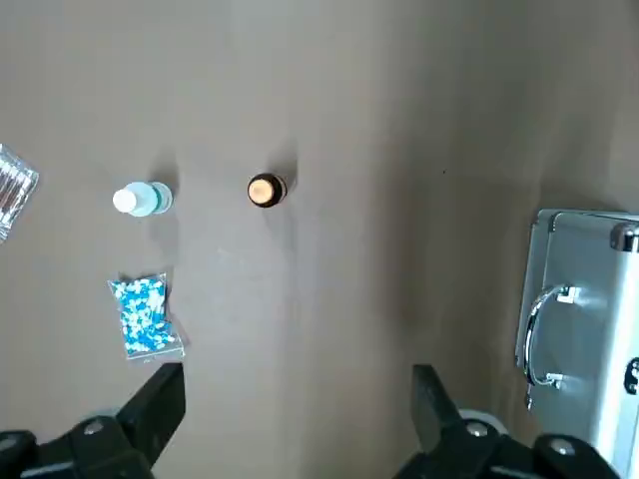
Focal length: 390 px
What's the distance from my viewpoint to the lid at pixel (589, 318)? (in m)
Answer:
About 0.362 m from the camera.
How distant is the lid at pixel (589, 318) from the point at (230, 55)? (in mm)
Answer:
539 mm or so.
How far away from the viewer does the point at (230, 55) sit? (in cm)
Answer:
Estimated at 54.1 cm.
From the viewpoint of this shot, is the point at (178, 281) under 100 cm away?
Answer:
Yes
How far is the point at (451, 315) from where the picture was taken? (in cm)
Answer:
The depth is 59.5 cm.
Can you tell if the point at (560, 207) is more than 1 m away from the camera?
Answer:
No
